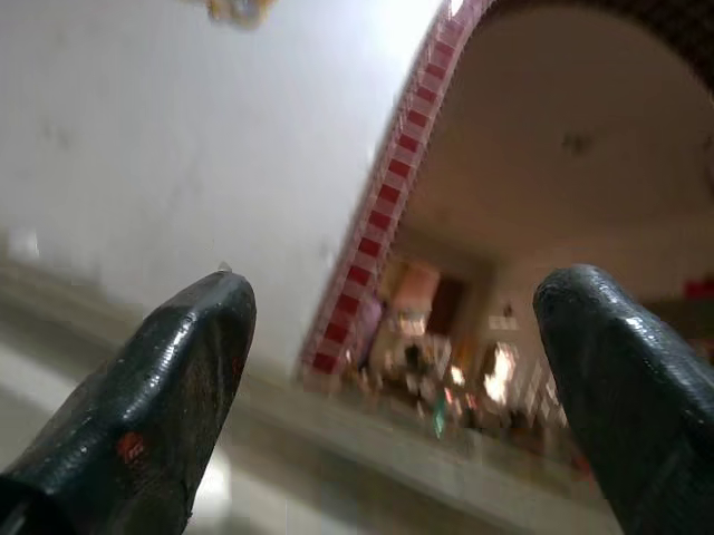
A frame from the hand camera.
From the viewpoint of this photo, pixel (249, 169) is 35 inches away.
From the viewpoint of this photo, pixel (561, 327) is 3 inches away.
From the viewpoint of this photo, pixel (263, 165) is 35 inches away.
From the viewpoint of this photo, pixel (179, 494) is 3 inches away.
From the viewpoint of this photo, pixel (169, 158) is 33 inches away.
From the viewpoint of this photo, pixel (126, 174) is 32 inches away.
